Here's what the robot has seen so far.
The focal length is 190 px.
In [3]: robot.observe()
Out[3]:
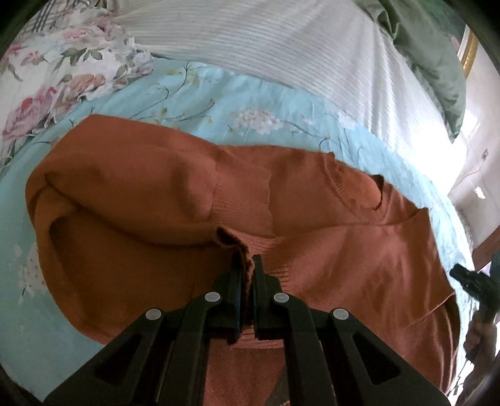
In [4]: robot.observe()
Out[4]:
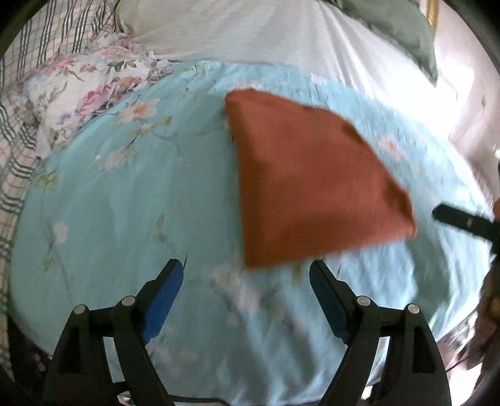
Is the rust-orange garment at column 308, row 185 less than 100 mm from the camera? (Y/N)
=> N.
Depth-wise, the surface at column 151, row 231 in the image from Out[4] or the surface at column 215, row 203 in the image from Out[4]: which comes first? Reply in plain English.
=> The surface at column 151, row 231 in the image from Out[4] is the nearer one.
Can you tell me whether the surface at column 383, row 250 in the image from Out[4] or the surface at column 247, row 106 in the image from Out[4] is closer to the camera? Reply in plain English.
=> I'd say the surface at column 383, row 250 in the image from Out[4].
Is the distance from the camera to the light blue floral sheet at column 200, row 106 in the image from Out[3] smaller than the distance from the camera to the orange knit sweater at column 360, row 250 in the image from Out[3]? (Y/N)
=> N.
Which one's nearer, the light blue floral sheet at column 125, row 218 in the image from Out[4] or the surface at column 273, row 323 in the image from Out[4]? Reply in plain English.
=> The surface at column 273, row 323 in the image from Out[4], it seems.
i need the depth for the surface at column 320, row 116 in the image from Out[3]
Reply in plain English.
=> The camera is 335 mm from the surface at column 320, row 116 in the image from Out[3].
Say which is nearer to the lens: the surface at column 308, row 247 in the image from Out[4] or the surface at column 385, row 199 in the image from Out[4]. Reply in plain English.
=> The surface at column 308, row 247 in the image from Out[4], I think.
